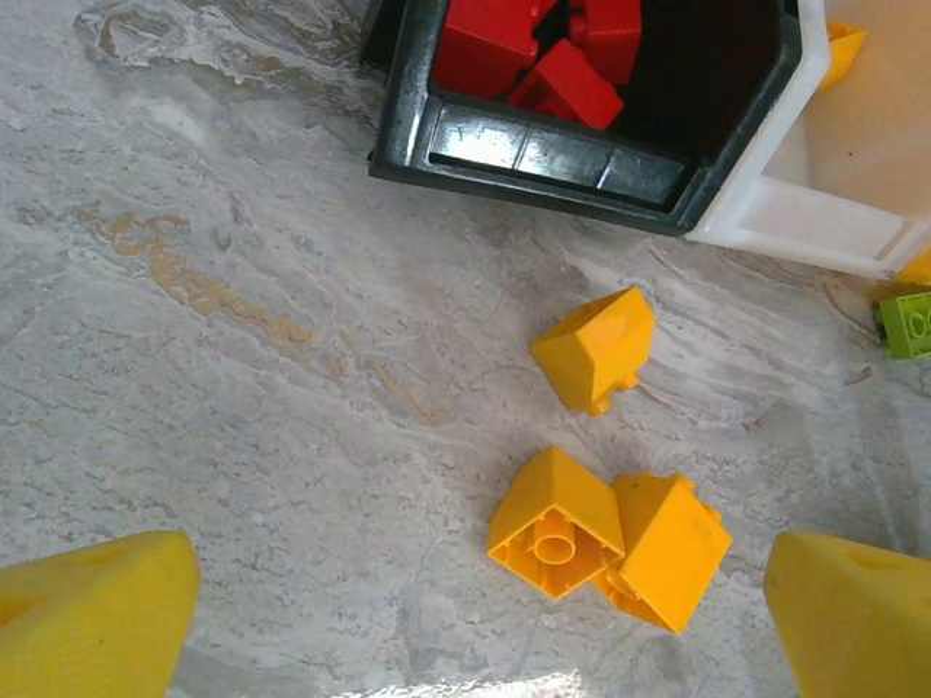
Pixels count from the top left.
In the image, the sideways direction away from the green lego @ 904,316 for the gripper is left.
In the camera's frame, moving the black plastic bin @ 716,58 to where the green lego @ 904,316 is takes 5 inches to the right, 3 inches down and 4 inches forward.
